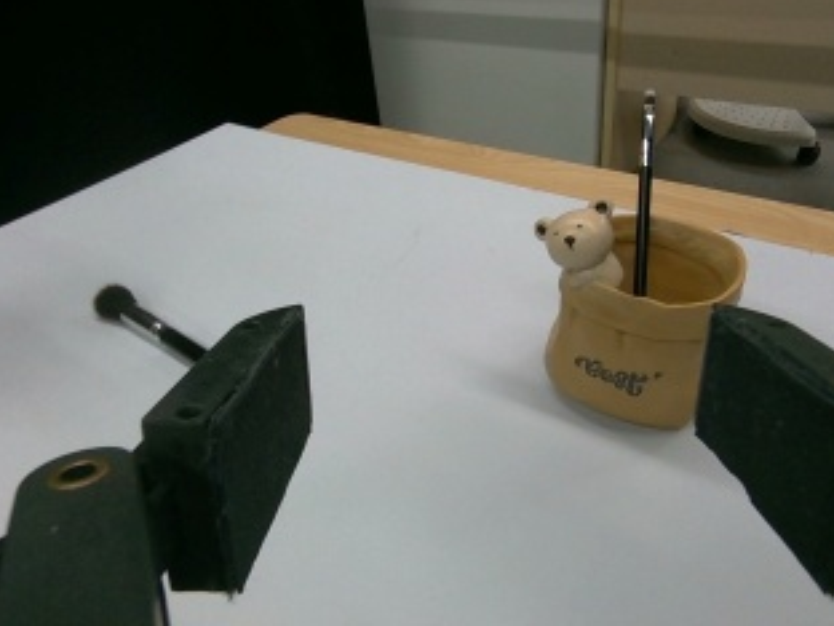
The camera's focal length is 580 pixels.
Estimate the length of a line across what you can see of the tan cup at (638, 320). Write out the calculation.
Real span ≈ 9.5 cm
Edges: (604, 409), (677, 222)
Span in pixels = √((677 - 604)² + (409 - 222)²) = 201 px
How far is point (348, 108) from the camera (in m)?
1.617
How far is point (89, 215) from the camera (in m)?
0.516
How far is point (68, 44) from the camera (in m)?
1.072
